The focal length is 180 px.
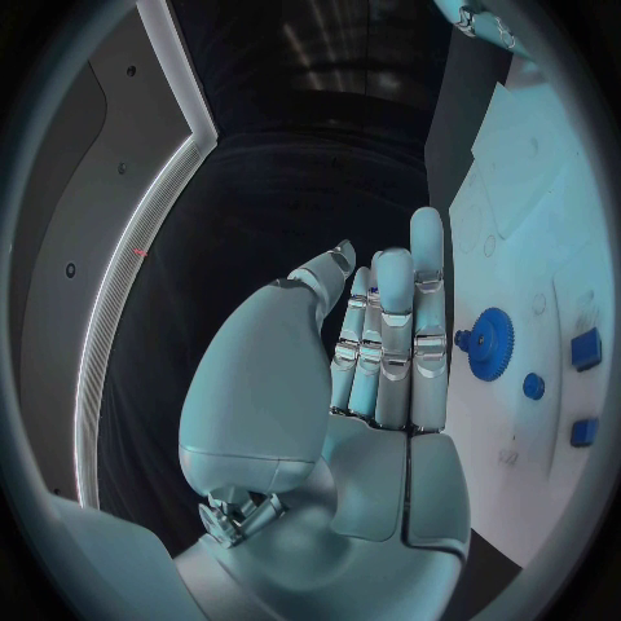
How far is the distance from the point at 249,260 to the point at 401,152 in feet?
3.336

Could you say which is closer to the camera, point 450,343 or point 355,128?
point 450,343

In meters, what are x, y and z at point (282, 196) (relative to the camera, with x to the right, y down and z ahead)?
(-0.155, -0.470, 0.819)

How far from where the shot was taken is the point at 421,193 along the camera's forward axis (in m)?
0.728

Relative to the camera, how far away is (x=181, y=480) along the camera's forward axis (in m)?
0.475

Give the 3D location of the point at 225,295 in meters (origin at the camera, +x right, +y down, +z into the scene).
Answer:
(-0.373, -0.056, 0.701)

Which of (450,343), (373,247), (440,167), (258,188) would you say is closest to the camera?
(450,343)

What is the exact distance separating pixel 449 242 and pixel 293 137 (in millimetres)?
1178

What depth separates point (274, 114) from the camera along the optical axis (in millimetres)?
992

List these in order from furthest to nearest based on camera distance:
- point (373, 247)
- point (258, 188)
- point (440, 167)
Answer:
point (258, 188), point (373, 247), point (440, 167)

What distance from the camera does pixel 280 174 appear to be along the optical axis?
2.876ft

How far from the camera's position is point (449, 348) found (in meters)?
0.215

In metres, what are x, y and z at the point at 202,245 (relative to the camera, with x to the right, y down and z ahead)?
(-0.592, -0.286, 0.815)

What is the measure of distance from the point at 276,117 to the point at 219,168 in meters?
0.525

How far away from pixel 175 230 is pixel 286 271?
880mm

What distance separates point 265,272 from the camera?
0.704 m

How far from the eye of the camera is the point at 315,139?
0.943 meters

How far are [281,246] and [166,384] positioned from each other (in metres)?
0.740

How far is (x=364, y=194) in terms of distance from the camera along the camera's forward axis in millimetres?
755

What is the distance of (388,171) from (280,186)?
58.7cm

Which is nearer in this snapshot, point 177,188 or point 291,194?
point 291,194

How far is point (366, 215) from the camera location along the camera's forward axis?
72.0 centimetres

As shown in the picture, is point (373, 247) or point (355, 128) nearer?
point (373, 247)
